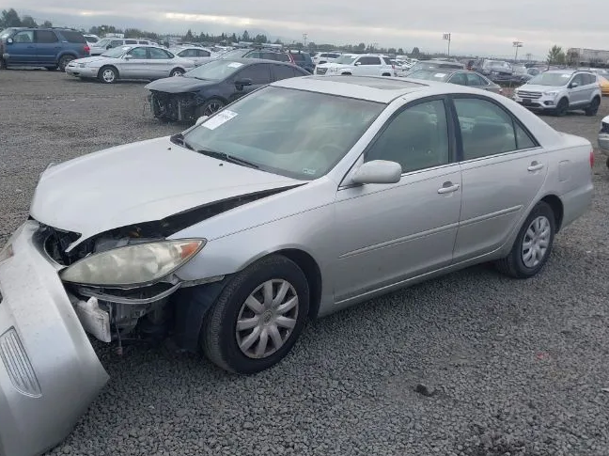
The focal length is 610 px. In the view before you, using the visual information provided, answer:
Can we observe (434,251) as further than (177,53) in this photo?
No

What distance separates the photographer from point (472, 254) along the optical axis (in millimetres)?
4612

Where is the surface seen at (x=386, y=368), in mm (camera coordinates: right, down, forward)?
(490, 835, 3696)

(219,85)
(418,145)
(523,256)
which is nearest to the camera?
(418,145)

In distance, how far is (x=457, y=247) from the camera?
4447mm

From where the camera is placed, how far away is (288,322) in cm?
348

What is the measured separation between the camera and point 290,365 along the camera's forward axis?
365 cm

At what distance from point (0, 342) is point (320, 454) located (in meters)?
1.55

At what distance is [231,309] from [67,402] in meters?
0.89

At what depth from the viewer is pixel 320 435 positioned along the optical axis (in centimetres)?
305

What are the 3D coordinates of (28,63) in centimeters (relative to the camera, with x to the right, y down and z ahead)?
(-1116, -665, 2436)

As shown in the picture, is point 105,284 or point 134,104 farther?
point 134,104

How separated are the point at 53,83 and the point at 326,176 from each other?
19.8 m

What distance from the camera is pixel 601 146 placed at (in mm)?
9761

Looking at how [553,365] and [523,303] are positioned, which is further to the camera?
[523,303]

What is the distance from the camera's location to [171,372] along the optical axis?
3.46 m

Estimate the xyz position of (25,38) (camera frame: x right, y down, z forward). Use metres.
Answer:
(-11.16, -7.60, 24.10)

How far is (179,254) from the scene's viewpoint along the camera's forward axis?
3010 millimetres

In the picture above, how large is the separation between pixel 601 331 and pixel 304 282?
7.54 ft

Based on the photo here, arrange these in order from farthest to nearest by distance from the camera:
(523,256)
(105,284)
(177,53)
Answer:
(177,53)
(523,256)
(105,284)

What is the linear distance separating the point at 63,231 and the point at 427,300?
2668 mm

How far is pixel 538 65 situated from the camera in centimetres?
5627

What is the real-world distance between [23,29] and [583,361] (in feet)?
85.5
